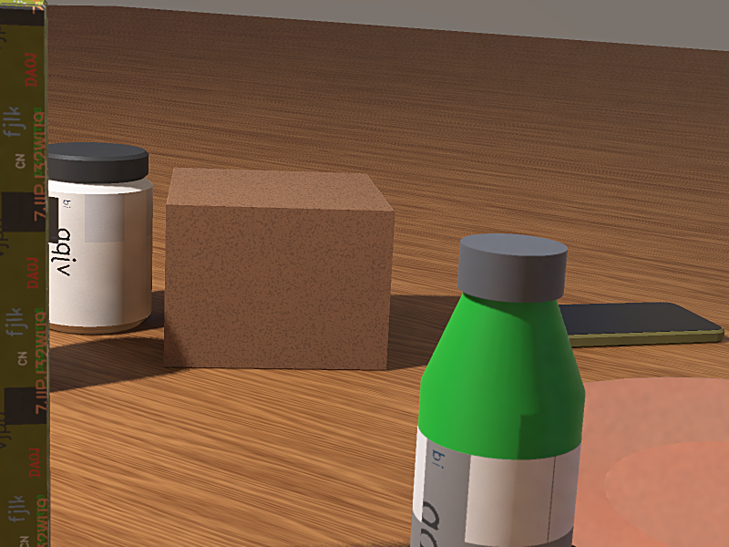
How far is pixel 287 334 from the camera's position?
67.8 centimetres

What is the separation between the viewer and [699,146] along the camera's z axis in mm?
1781

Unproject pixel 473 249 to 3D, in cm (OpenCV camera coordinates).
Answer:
(3.0, -0.7, 34.9)

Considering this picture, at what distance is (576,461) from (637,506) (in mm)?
168

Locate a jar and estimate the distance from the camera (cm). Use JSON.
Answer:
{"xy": [99, 237], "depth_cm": 71.3}

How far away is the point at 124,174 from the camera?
71.5 centimetres

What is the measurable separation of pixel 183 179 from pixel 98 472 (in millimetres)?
242

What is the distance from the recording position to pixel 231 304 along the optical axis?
2.201ft

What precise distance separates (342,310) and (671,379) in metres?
0.173

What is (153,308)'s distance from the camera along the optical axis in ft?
2.597

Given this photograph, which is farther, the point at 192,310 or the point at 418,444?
the point at 192,310

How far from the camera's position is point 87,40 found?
3.485m

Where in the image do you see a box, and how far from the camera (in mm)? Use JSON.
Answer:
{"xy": [276, 271], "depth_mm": 670}

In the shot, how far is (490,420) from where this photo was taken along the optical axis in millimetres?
345

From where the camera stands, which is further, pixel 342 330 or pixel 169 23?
pixel 169 23

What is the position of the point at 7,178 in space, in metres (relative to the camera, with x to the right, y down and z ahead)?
(-0.094, -0.025, 0.337)

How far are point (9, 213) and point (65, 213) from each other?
377mm

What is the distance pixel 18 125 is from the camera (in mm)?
334

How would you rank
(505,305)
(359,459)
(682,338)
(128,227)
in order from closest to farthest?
(505,305)
(359,459)
(128,227)
(682,338)
